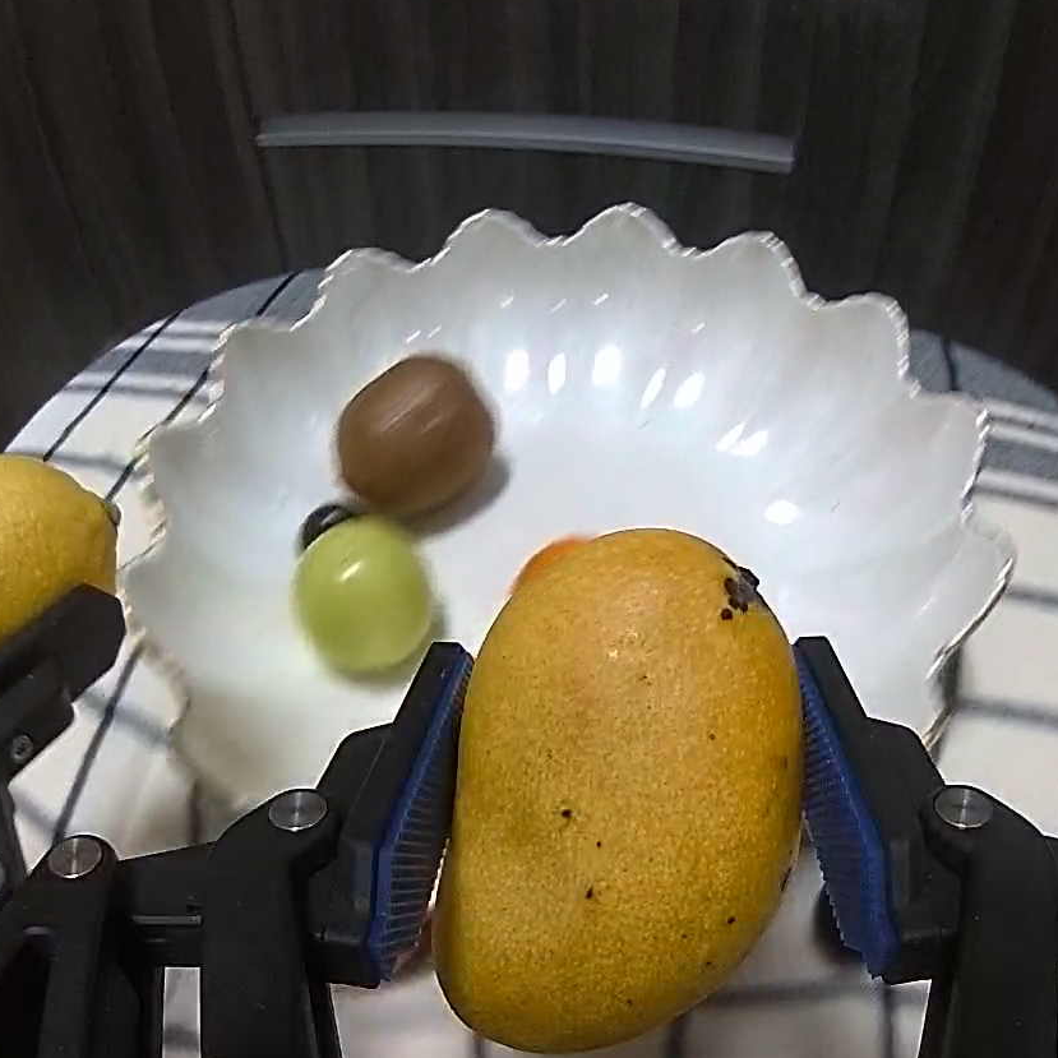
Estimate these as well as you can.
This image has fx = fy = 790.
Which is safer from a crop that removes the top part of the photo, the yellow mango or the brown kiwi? the yellow mango
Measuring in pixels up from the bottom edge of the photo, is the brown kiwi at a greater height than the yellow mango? yes
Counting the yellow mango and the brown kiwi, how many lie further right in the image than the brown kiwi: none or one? one
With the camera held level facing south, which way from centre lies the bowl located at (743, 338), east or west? west
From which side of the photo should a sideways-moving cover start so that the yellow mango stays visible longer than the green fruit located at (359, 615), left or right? left
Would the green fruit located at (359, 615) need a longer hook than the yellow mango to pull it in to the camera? yes
